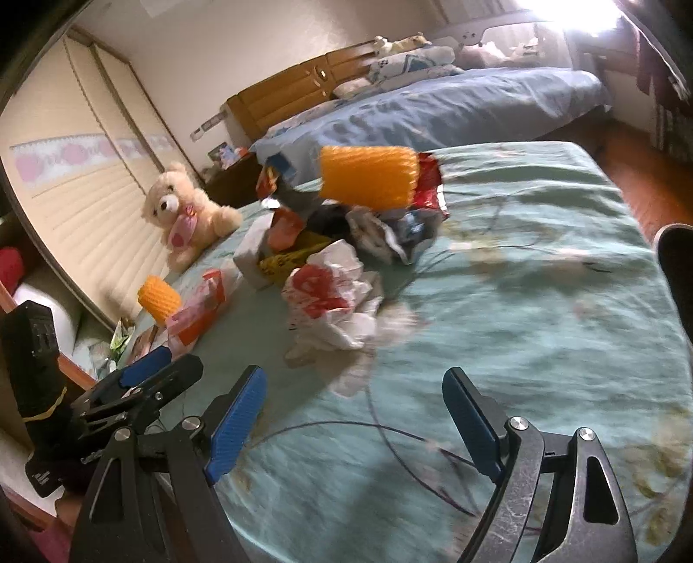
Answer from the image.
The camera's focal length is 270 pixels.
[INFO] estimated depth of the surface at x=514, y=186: 206 mm
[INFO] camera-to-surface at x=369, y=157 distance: 177 mm
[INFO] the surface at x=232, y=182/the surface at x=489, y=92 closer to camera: the surface at x=489, y=92
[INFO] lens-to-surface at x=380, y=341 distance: 163 mm
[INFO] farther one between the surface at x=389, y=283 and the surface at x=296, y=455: the surface at x=389, y=283
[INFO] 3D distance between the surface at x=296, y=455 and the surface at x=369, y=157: 202 mm
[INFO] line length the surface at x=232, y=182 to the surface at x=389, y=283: 2003 mm
